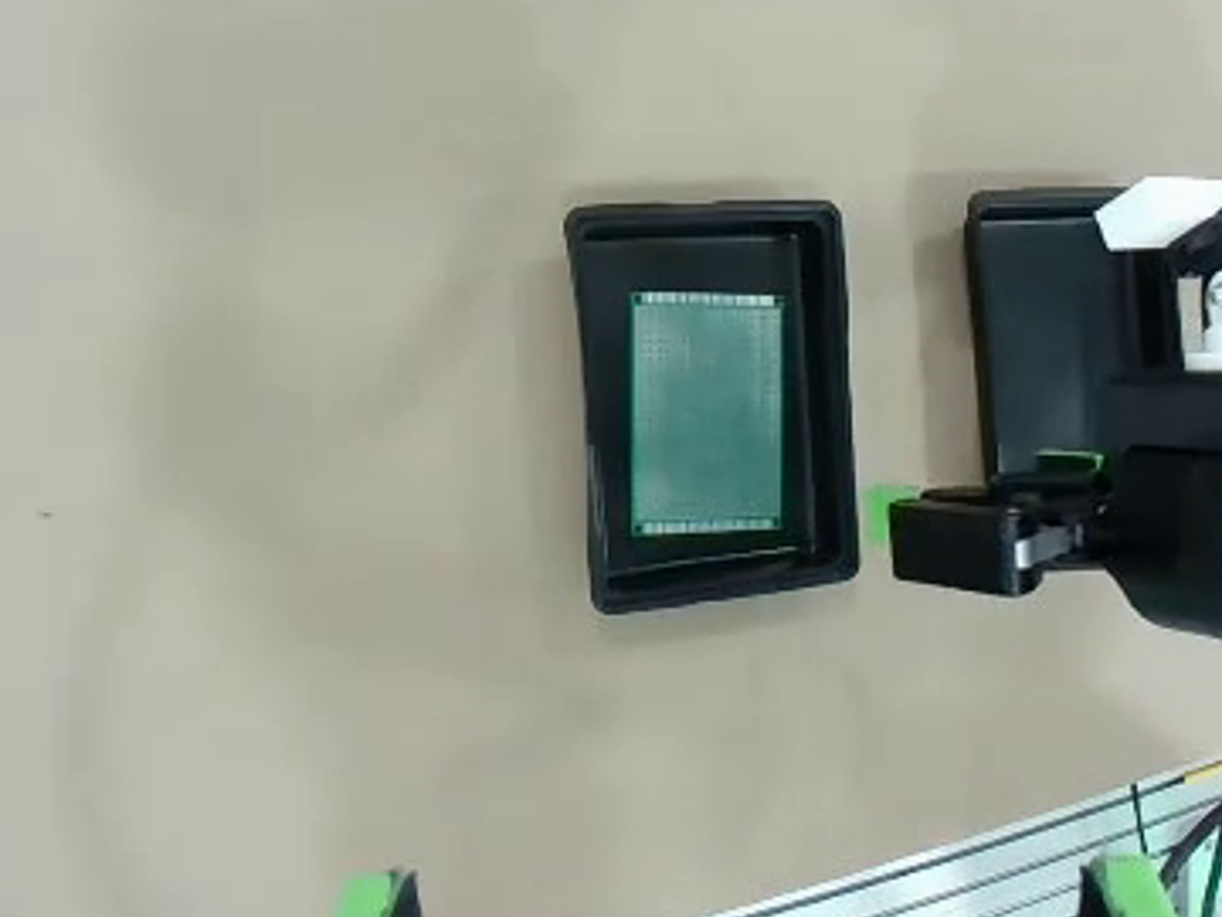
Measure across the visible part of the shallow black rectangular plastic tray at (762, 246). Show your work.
Actual span: about 18.9 cm
Edges: (701, 205), (729, 594)
Apparent span = sqrt((729 - 701)^2 + (594 - 205)^2) = 390 px
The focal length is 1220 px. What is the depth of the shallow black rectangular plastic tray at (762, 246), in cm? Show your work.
Depth = focal length * actual span / apparent span = 1220 * 18.9 / 390 = 59.1 cm
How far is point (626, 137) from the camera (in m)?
0.577
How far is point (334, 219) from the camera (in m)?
0.533
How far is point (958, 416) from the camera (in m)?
0.661
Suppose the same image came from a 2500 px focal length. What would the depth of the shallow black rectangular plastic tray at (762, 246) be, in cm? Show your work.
Depth = focal length * actual span / apparent span = 2500 * 18.9 / 390 = 121.2 cm
